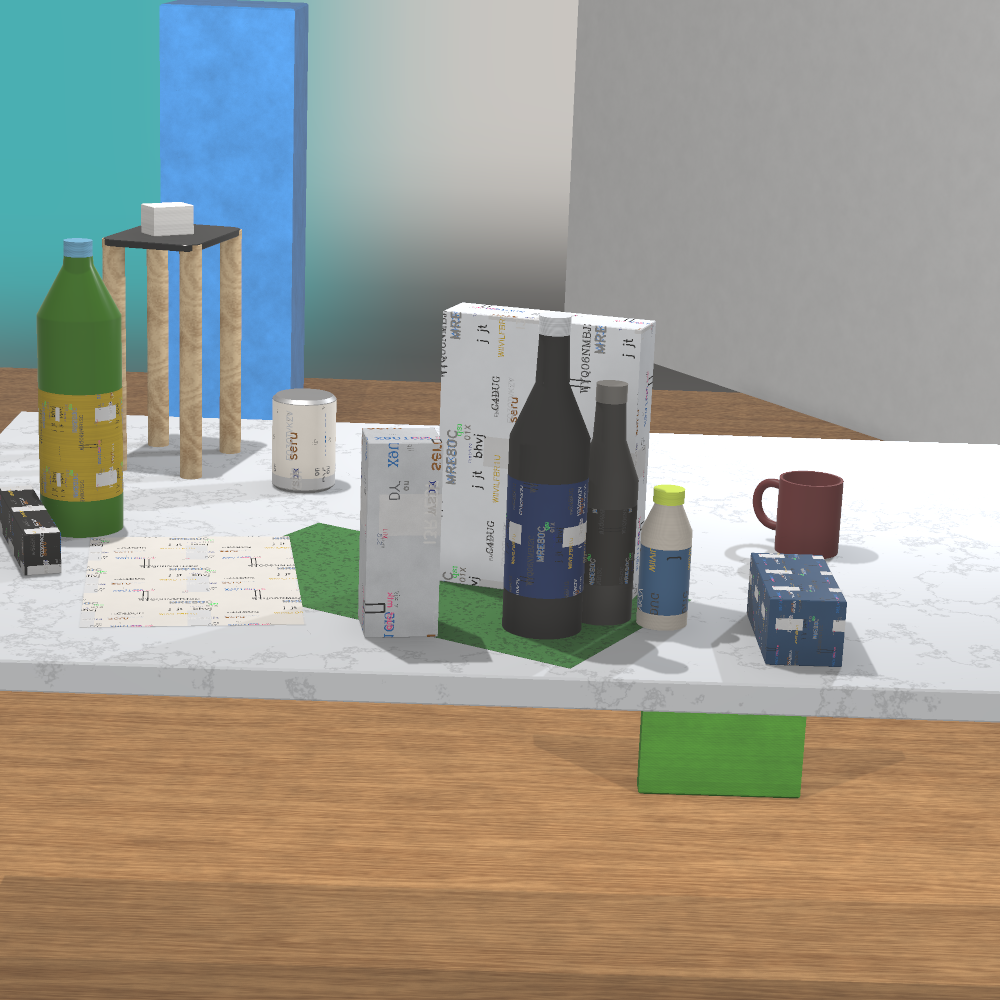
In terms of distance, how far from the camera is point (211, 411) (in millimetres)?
4425

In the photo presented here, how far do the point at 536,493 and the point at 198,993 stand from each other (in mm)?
1192

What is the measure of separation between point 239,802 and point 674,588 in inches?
63.29

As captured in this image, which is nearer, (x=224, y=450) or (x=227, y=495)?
(x=227, y=495)

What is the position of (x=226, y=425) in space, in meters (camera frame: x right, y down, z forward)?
(-0.338, -0.092, 2.615)

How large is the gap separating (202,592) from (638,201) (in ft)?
16.944

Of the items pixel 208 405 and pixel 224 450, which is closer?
pixel 224 450

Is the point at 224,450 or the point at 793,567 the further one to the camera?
the point at 224,450

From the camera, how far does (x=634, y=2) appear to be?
6.975m

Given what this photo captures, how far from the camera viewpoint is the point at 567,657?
1936 mm

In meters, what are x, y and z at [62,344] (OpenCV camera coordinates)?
(-0.454, -0.161, 2.195)

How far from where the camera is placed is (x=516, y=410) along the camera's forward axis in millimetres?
2076

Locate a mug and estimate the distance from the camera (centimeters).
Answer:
(804, 512), 225.9 centimeters

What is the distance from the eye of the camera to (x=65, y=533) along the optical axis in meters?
2.248

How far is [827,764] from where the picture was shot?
3702 millimetres

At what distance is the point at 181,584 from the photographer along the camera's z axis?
2.104 m

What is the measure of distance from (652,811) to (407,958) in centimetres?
66.0

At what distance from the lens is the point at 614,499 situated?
78.59 inches
